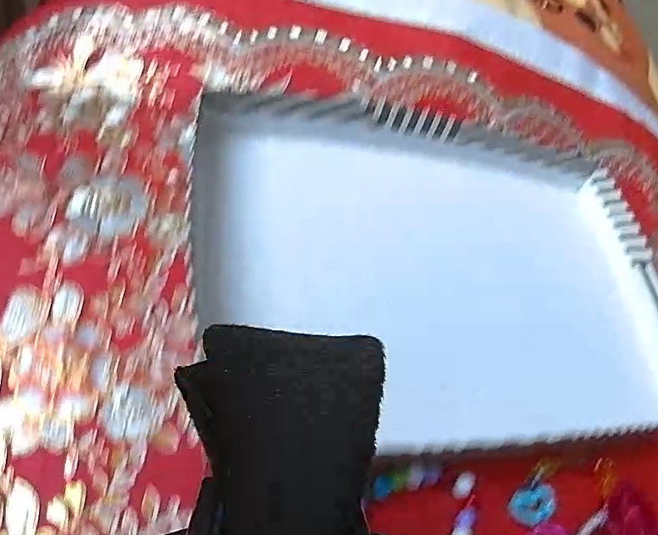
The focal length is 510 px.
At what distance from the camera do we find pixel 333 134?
33.3 cm

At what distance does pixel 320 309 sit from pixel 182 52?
0.228m

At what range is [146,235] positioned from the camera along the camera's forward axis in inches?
10.60

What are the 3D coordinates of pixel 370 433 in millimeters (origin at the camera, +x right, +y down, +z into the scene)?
(9, 35, 105)

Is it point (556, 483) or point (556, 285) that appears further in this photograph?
point (556, 285)

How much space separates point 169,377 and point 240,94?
183mm

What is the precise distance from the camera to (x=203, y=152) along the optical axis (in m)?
0.309

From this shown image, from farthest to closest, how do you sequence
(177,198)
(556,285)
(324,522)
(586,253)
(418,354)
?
1. (586,253)
2. (556,285)
3. (177,198)
4. (418,354)
5. (324,522)

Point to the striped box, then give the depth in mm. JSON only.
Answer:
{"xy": [627, 230], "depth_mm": 377}

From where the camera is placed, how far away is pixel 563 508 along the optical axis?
0.237 meters

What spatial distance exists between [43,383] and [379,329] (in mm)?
171

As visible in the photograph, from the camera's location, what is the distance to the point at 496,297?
0.309 metres

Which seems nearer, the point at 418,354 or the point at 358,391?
the point at 358,391

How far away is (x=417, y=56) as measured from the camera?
15.73 inches

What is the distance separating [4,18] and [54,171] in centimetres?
45.3

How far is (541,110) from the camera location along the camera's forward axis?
1.399ft

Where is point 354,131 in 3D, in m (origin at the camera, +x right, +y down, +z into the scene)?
(0.018, -0.090, 0.333)

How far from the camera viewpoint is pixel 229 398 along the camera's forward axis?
0.107 metres
